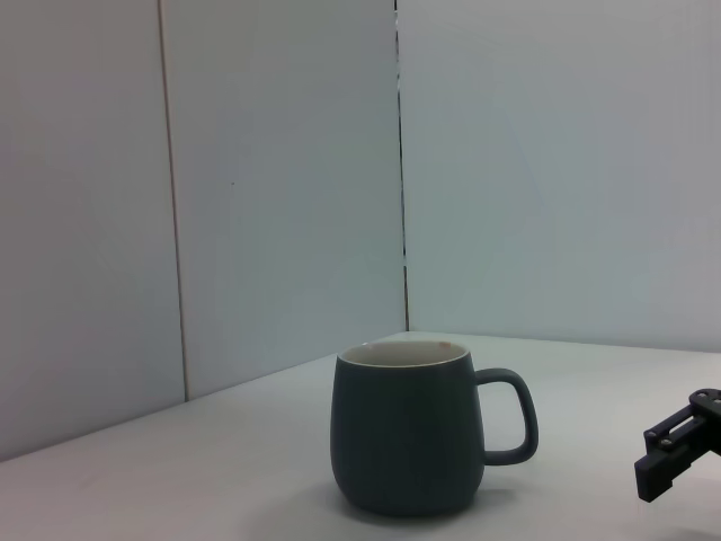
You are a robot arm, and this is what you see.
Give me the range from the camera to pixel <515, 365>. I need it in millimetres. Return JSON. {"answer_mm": 723}
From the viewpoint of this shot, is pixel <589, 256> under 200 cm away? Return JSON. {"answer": true}
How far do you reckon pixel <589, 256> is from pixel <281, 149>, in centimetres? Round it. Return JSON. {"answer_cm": 38}
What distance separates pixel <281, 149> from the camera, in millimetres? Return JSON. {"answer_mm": 755}
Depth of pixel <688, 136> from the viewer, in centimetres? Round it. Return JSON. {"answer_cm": 73}
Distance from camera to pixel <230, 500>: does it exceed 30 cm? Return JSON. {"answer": true}
